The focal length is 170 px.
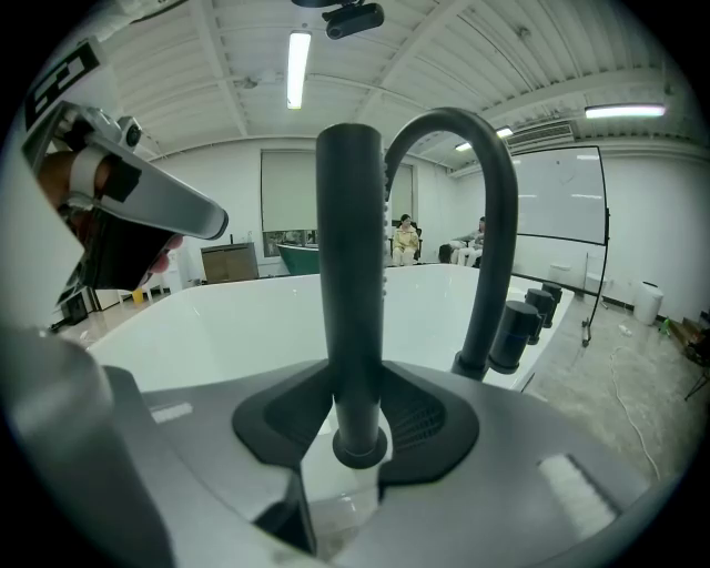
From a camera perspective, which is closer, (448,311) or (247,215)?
(448,311)

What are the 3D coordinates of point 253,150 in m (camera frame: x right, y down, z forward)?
(-1.938, -2.385, 2.276)

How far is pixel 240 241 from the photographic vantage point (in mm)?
2623

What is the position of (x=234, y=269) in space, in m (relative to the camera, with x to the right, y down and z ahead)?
(-1.899, -0.177, 2.188)

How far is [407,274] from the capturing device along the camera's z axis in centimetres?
87.4

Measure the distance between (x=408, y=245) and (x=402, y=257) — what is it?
256 mm

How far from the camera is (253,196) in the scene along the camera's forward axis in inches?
99.57

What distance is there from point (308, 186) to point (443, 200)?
3.205m

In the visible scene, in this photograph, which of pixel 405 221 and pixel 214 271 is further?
pixel 405 221

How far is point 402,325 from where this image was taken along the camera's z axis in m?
0.857

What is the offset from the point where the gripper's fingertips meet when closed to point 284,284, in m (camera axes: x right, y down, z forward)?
(-0.303, -0.037, 0.548)

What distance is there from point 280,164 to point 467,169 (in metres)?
4.062

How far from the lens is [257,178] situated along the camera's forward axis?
2463 mm

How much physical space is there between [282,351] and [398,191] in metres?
3.929

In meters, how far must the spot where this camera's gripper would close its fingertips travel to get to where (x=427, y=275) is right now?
0.899

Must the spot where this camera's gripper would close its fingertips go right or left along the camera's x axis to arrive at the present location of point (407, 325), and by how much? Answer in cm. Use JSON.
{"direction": "right", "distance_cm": 26.6}

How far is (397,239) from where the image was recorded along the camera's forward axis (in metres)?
2.921

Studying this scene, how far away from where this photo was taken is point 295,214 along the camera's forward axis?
2933 millimetres

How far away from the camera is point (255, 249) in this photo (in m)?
2.765

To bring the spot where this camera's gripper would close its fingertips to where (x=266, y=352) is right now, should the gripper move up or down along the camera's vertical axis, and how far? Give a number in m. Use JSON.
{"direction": "down", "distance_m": 0.192}

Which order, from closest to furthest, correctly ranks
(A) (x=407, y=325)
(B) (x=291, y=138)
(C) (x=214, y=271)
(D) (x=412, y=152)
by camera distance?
(A) (x=407, y=325) → (C) (x=214, y=271) → (B) (x=291, y=138) → (D) (x=412, y=152)

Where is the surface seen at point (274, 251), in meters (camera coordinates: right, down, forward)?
(-1.635, -0.567, 2.982)

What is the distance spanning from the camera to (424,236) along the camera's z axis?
12.420ft

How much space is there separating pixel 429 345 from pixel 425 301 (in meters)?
0.258

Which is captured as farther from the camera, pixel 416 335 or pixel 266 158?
pixel 266 158

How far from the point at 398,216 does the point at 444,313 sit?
126.76 inches

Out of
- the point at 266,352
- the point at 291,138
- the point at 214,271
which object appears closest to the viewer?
the point at 266,352
